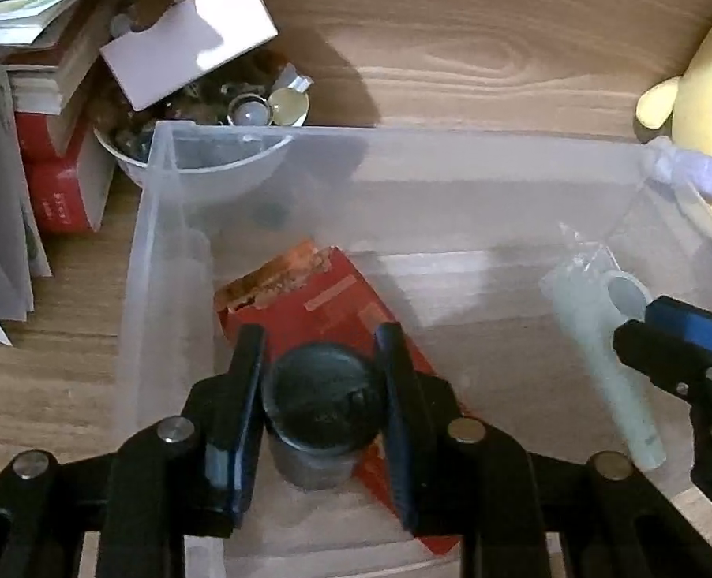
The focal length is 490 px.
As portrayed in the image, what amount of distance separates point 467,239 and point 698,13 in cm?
28.4

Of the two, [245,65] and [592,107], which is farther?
[592,107]

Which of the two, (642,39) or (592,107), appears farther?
(592,107)

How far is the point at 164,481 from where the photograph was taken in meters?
0.067

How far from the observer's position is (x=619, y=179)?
0.233 m

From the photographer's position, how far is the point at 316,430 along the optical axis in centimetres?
9.5

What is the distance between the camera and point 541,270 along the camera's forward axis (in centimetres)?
25.8

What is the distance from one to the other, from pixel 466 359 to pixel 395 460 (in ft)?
0.467

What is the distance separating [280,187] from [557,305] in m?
0.153

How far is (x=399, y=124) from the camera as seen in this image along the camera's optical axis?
1.035 ft

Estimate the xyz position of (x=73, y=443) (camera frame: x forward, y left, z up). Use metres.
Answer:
(0.164, 0.110, -0.066)

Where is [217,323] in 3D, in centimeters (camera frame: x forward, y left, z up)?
(19.2, 5.6, -1.5)

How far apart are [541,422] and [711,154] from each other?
8.72 inches

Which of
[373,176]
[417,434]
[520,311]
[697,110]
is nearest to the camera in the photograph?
[417,434]

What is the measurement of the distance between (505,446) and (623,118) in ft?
1.227

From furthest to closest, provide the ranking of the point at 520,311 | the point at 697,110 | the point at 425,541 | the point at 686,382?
1. the point at 697,110
2. the point at 520,311
3. the point at 425,541
4. the point at 686,382

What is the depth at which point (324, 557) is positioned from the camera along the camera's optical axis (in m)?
0.158

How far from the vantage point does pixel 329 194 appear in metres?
0.208

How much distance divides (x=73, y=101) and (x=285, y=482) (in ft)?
0.585

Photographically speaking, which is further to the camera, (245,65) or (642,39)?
(642,39)

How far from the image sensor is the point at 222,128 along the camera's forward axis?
172 millimetres

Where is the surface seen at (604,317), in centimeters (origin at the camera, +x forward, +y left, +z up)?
(21.8, -12.3, -1.8)

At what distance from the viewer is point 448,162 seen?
20.3 centimetres
